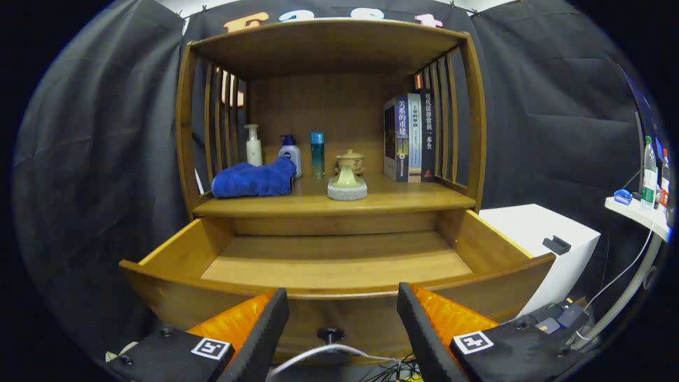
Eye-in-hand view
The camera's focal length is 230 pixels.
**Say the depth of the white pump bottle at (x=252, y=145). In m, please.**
Around 0.63m.

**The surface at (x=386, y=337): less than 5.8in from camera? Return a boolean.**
false

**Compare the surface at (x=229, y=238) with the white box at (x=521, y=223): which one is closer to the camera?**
The surface at (x=229, y=238) is the nearer one.

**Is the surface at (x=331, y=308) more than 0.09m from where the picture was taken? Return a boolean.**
true

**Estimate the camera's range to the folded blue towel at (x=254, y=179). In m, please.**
I'd say 0.44m.

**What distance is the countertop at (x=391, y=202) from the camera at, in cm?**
I'd say 40cm.

